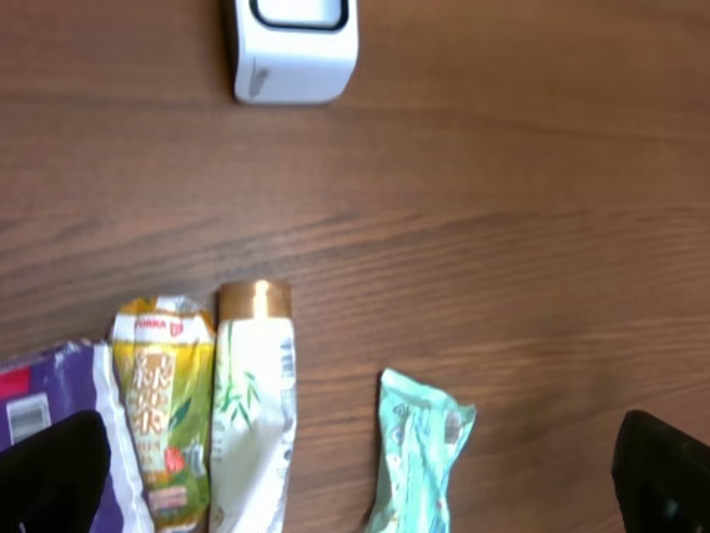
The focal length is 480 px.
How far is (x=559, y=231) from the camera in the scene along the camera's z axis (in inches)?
18.77

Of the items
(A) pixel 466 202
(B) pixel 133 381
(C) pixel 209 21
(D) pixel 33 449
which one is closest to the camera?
(D) pixel 33 449

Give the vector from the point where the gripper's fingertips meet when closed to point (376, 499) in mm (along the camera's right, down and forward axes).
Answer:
(18, 141, 264)

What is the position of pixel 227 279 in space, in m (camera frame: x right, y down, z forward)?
(-0.093, 0.009, 0.348)

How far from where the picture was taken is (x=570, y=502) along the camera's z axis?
42.4 cm

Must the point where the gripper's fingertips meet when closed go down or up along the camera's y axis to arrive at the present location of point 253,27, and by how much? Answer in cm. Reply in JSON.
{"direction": "up", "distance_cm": 19.5}

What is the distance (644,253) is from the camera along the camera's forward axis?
516 millimetres

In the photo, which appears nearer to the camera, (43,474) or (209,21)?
(43,474)

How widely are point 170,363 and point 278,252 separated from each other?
11.8 centimetres

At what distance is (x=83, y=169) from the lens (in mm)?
326

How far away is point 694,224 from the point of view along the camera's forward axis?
0.557 metres

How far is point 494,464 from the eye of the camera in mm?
403

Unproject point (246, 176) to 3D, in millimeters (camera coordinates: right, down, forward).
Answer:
(-83, -68, 368)

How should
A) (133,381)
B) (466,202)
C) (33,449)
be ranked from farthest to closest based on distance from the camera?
(466,202)
(133,381)
(33,449)

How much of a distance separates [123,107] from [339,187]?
170mm

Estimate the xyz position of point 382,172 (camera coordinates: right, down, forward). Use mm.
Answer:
(23, -80, 413)

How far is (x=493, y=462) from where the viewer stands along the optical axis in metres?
0.402

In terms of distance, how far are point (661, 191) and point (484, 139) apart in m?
0.243

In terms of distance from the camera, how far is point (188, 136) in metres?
0.357

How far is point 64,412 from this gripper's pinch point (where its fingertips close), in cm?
18.9

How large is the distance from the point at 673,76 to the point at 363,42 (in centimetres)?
42.2

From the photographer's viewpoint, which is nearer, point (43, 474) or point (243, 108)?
point (43, 474)

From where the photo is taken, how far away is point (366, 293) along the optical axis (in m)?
0.387

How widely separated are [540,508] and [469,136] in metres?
0.338

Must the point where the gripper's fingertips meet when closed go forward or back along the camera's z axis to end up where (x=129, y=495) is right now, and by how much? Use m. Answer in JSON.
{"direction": "forward", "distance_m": 0.144}

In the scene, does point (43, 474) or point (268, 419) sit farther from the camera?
point (268, 419)

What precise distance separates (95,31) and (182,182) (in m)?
0.127
